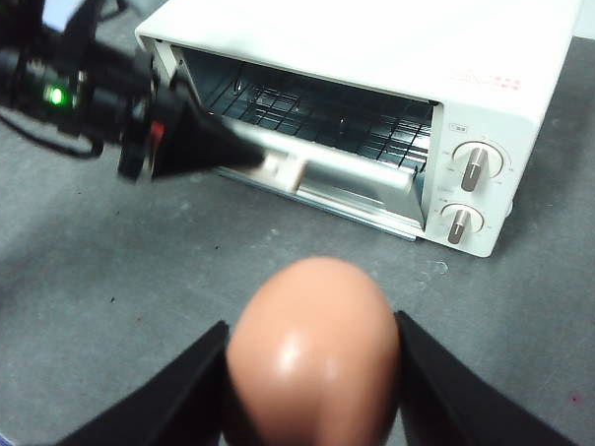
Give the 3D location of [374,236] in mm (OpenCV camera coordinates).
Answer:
(86, 15, 490)

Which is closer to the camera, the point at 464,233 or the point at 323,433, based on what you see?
the point at 323,433

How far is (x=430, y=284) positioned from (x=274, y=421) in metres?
0.387

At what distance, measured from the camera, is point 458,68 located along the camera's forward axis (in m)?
0.323

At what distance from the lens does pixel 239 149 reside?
36.3 centimetres

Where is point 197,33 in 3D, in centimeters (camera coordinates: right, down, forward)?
(-8.8, -16.8, 39.8)

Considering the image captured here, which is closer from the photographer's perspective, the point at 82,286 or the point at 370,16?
the point at 370,16

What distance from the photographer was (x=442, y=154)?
0.349 metres

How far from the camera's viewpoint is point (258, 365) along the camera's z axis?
0.296 feet

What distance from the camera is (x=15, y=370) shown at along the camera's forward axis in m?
0.453

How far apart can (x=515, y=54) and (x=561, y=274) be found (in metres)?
0.229

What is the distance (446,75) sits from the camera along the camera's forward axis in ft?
1.051

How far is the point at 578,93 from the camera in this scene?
1.895ft

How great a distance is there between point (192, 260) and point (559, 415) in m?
0.382

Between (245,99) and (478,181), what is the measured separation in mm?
334

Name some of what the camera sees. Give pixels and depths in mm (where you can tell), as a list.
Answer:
- dark grey table [103, 314]: 478 mm
- oven [398, 48]: 346 mm
- tan handle [280, 168]
- dark wire rack [320, 112]

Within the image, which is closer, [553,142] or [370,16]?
[370,16]

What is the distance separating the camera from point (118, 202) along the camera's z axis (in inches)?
22.57
